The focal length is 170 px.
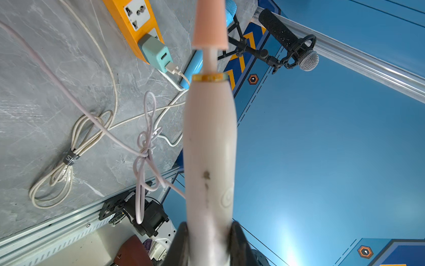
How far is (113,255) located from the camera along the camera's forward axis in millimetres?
747

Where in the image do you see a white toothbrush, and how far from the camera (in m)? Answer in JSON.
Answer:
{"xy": [209, 156], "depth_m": 0.066}

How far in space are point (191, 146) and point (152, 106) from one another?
0.395 meters

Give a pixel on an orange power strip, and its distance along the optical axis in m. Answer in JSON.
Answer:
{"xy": [113, 6], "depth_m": 0.219}

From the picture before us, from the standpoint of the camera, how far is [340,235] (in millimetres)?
644

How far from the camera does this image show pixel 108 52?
269 mm

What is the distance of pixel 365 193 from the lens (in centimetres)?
61.8

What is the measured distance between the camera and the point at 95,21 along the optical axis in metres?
0.233

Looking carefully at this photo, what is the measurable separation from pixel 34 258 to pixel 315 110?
91.2cm

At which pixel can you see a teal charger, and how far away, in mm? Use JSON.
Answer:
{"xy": [155, 53], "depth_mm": 256}

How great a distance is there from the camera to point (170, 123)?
1.809 feet

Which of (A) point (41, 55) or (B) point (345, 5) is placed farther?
(B) point (345, 5)

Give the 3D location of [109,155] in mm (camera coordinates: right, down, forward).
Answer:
(-240, 49, 393)

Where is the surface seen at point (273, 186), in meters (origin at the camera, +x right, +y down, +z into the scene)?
(0.257, 0.214, 0.723)

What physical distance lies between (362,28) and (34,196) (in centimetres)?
87.8

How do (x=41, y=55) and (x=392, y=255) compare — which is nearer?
(x=41, y=55)

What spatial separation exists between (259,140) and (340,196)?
0.354 metres

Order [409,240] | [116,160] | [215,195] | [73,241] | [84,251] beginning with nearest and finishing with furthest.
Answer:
[215,195], [116,160], [73,241], [84,251], [409,240]

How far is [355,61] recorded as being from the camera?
612 millimetres

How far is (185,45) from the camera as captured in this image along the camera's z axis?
41.3cm
